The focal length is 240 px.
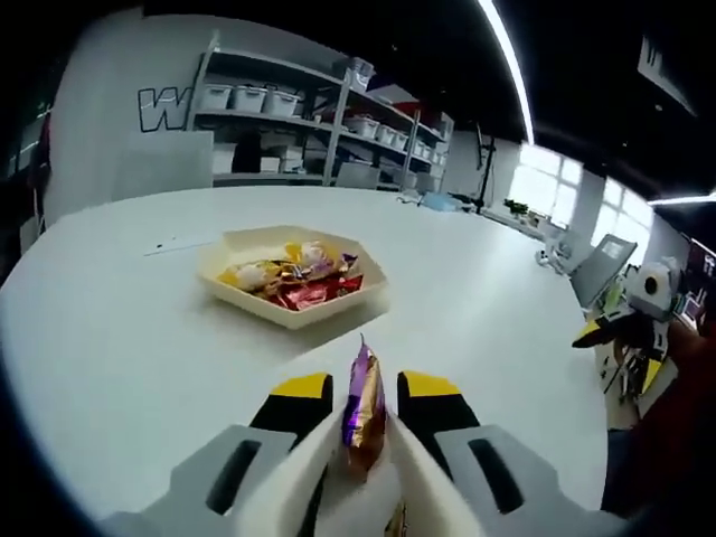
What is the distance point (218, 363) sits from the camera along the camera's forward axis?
14.4 cm

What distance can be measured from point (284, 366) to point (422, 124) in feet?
13.065

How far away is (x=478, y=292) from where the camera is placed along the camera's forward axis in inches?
13.67

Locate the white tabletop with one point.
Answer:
[133,336]

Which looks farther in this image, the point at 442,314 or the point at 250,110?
the point at 250,110

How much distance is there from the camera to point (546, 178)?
383.8cm

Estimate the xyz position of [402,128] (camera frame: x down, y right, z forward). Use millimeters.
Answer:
(-2325, 642, 3351)

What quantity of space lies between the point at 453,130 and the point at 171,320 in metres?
5.783

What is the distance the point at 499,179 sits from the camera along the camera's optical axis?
452.8cm

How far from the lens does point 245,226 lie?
41.2cm

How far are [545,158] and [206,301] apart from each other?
6125 mm

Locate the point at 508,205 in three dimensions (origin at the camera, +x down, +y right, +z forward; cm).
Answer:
(-102.5, 231.2, 315.2)

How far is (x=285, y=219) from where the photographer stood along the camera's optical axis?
1.640 feet

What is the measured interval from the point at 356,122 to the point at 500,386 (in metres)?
2.975

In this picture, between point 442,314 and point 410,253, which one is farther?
point 410,253

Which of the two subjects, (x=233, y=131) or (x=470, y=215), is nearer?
(x=470, y=215)

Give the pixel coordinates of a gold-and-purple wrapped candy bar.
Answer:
(364, 405)

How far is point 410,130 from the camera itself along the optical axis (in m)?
3.335

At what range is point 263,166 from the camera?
2.079 m
